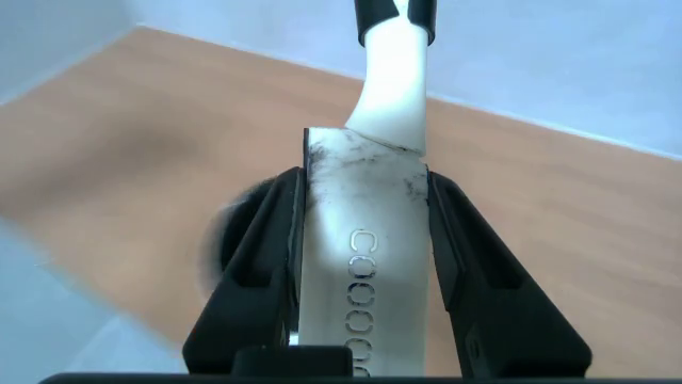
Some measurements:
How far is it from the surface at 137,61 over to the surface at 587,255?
roughly 112.6 centimeters

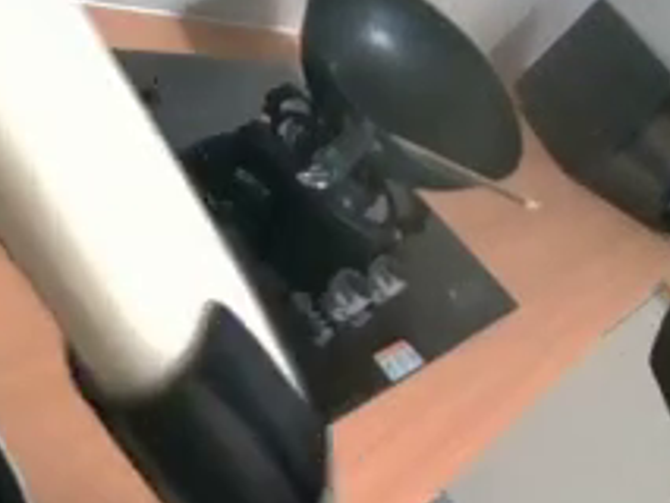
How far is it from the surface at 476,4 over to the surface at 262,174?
roughly 74.2 centimeters

